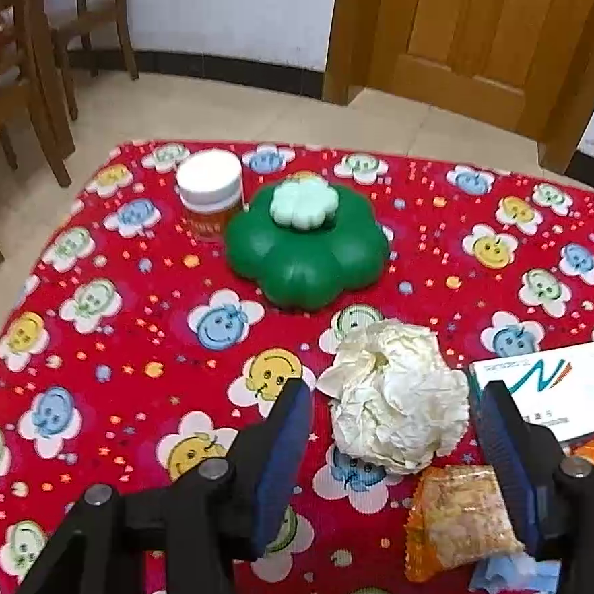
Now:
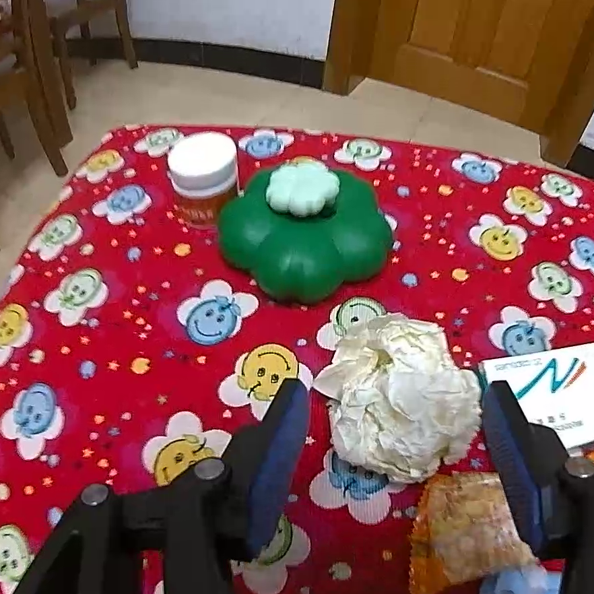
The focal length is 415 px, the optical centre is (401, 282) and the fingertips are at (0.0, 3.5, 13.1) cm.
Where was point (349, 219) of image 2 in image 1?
[348, 231]
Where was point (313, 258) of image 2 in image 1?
[314, 268]
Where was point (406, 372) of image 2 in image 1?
[400, 372]
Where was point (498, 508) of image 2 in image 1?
[488, 498]
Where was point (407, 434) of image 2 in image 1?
[401, 427]
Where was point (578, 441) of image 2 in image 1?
[565, 436]
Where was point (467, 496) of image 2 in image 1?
[459, 486]
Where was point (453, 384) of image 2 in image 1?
[443, 382]
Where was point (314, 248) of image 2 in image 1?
[316, 259]
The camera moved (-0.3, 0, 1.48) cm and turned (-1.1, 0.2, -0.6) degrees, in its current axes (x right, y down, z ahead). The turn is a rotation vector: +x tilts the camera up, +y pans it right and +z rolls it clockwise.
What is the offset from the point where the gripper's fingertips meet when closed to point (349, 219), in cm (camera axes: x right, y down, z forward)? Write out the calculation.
Match in image 1: (348, 231)
Lens distortion: small
Corrected for the turn = (348, 231) rotated by (1.1, -0.2, 0.6) degrees = (347, 222)
Shift in y = 222 - 219 = 3 px, too small to triangulate
Depth ~ 21.5 cm
Right of the camera = (x - centre x) * depth / focal length = (349 - 401) * 21.5 / 415 = -2.7 cm
Down from the camera = (y - centre y) * depth / focal length = (219 - 282) * 21.5 / 415 = -3.3 cm
From the fingertips = (right, down, depth) - fingertips = (-2.7, -3.3, 21.5) - (0.0, 3.5, 13.1) = (-2.7, -6.8, 8.4) cm
Would closing now pinch that exact spot? no
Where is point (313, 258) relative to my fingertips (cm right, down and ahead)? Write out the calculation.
Match in image 1: (314, 268)
Lens distortion: small
Corrected for the turn = (314, 268) rotated by (1.1, -0.2, 0.6) degrees = (313, 259)
Shift in y = 259 - 258 = 1 px, too small to triangulate
Depth ~ 19.8 cm
Right of the camera = (x - centre x) * depth / focal length = (313 - 401) * 19.8 / 415 = -4.2 cm
Down from the camera = (y - centre y) * depth / focal length = (258 - 282) * 19.8 / 415 = -1.1 cm
From the fingertips = (right, down, depth) - fingertips = (-4.2, -1.1, 19.8) - (0.0, 3.5, 13.1) = (-4.2, -4.6, 6.7) cm
Would closing now pinch that exact spot? no
